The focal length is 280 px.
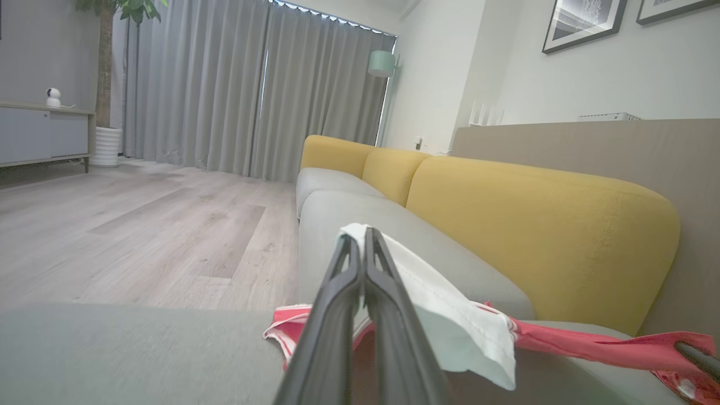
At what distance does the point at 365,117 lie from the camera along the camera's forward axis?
3.67 m

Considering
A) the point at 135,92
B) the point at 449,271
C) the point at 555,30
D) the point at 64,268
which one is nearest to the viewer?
the point at 449,271

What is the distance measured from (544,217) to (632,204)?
191mm

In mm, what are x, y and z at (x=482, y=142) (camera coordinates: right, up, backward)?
(708, 420, -1583)

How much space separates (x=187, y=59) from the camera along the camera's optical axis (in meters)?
3.08

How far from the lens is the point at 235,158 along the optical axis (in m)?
3.46

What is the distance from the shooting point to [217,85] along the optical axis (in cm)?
319.4

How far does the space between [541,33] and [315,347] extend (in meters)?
2.15

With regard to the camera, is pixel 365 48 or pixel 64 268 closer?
pixel 64 268

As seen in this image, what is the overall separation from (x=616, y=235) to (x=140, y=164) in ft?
12.56

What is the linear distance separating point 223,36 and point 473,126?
3.06 metres

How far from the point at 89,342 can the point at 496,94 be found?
223.1 cm

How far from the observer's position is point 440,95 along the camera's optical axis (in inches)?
85.01

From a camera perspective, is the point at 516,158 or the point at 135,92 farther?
the point at 135,92

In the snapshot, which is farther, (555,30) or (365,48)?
(365,48)

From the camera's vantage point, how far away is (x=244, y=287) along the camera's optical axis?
1098 mm

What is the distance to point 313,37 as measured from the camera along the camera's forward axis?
10.810ft

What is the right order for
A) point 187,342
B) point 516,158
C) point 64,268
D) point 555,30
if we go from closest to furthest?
point 187,342 → point 64,268 → point 516,158 → point 555,30

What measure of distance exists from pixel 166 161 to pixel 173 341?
3.79m

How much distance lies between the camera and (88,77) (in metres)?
2.40

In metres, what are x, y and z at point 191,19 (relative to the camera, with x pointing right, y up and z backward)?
(-1.890, 2.194, -2.983)

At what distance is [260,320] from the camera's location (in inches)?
14.25

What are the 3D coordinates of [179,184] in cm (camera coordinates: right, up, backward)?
(-161.3, 26.6, -243.3)
